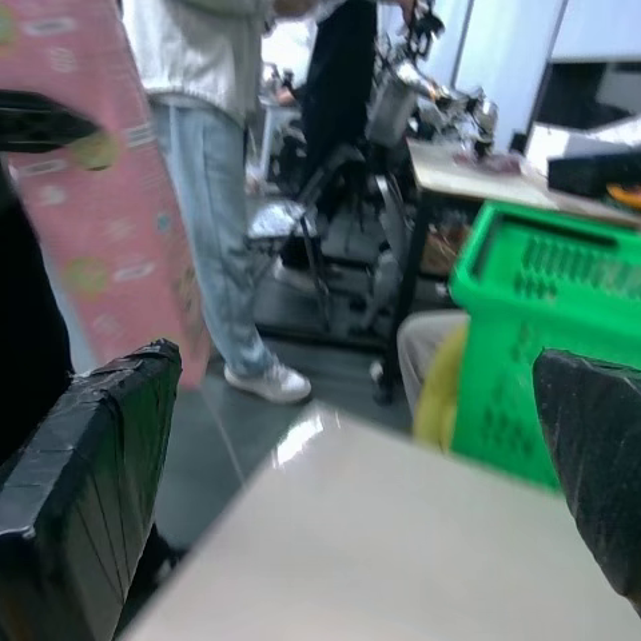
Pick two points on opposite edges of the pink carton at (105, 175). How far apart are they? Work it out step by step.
Real span ~ 9.5 cm
Edges: (27, 210), (159, 153)
Span in pixels = sqrt((159 - 27)**2 + (210 - 153)**2) = 144 px
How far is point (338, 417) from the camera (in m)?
0.487
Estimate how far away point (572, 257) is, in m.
0.655
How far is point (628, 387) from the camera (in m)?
0.074
